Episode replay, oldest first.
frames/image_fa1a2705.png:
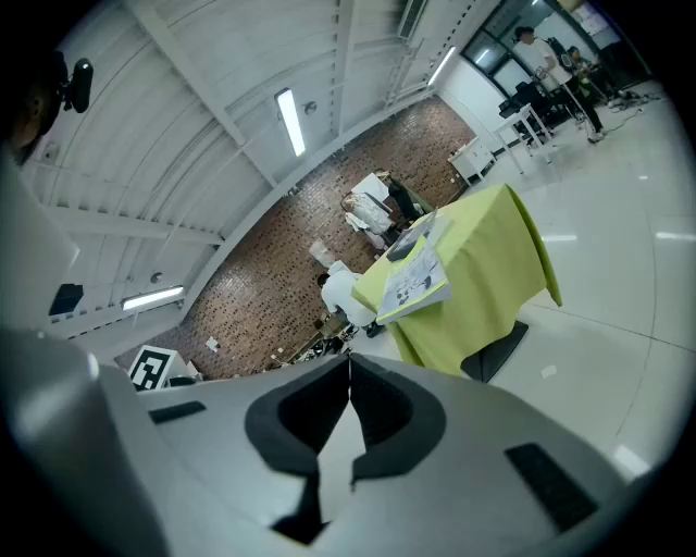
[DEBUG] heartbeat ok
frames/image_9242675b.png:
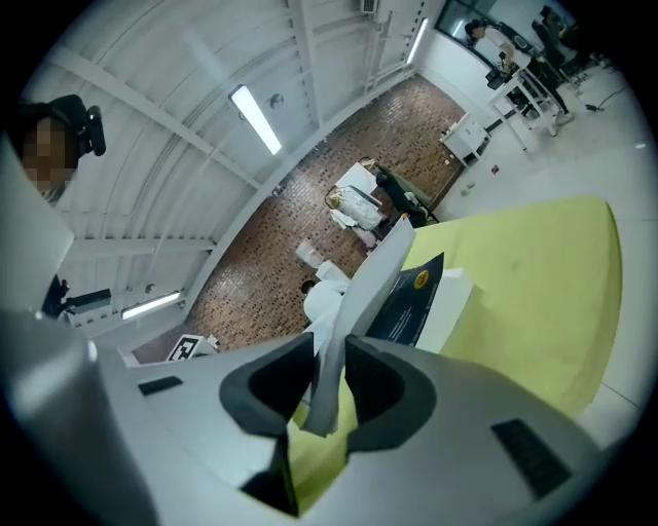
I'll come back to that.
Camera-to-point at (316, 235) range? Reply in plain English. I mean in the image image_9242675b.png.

276 centimetres, roughly.

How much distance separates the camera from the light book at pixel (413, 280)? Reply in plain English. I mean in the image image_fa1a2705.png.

40 centimetres from the camera.

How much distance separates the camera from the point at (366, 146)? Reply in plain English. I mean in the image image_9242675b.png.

It's 257 centimetres away.

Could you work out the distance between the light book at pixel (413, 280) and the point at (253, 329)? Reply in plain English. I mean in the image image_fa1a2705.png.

Around 360 centimetres, point to point.

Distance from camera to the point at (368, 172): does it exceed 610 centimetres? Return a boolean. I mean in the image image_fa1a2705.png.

false

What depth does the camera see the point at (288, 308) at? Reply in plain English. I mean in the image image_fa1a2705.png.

It's roughly 311 centimetres from the lens.

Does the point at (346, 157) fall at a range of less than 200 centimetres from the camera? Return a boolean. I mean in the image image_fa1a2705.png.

false

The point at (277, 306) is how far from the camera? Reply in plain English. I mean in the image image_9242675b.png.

291 centimetres, roughly.

